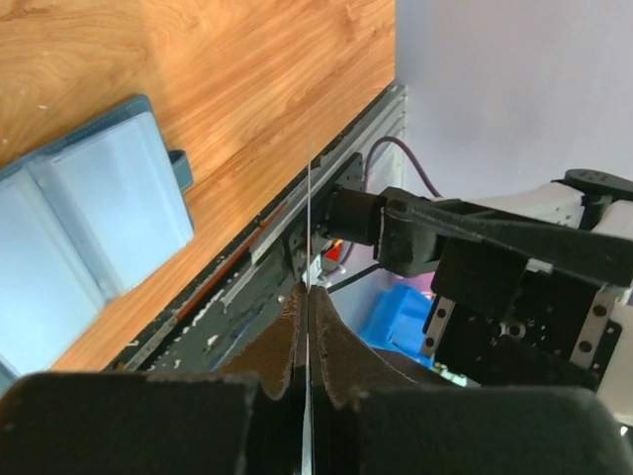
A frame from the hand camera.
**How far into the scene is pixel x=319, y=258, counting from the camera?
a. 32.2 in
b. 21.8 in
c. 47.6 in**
b

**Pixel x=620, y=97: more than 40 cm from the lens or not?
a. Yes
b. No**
a

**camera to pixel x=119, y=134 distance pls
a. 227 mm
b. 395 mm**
a

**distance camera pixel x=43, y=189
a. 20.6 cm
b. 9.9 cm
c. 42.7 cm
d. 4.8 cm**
a

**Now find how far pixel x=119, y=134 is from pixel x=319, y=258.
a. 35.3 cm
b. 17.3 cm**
a

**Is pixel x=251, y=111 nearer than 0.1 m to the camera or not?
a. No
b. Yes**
a

